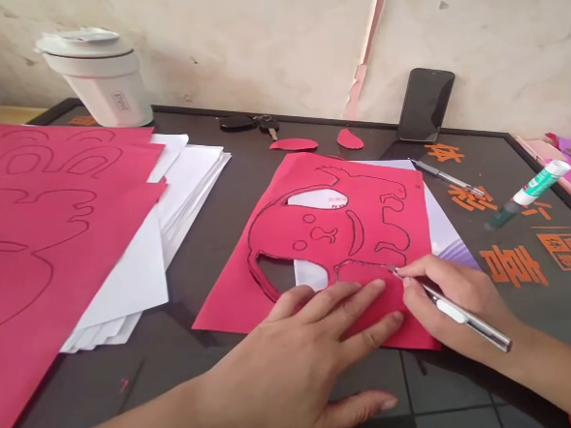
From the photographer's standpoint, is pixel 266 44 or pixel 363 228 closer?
pixel 363 228

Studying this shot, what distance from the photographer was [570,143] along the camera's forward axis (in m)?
0.49

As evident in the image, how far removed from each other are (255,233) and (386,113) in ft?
1.23

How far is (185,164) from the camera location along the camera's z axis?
16.94 inches

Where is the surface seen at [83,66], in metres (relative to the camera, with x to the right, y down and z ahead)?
(-0.233, -0.234, 0.393)

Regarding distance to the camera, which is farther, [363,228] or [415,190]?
[415,190]

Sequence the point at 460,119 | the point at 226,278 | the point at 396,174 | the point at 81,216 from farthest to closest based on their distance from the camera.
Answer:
the point at 460,119 > the point at 396,174 > the point at 81,216 > the point at 226,278

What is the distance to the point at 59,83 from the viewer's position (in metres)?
0.52

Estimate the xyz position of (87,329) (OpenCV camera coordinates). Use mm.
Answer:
(-142, 111, 298)

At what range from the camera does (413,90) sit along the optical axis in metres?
0.42

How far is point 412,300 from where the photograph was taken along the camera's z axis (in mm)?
255

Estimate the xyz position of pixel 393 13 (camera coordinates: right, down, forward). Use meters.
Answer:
(0.138, -0.361, 0.339)

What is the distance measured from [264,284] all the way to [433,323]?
152 mm

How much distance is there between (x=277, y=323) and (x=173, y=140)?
0.35m

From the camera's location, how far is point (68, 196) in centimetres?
39.2

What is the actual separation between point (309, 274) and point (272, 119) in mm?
356

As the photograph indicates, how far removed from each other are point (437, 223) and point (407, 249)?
0.07 m

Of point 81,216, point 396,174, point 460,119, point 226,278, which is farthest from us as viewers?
point 460,119

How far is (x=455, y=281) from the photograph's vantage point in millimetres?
231

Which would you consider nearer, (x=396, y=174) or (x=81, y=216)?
(x=81, y=216)

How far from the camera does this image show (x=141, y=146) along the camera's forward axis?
0.45 metres

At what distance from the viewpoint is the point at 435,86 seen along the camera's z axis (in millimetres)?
414

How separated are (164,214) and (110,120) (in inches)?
9.11
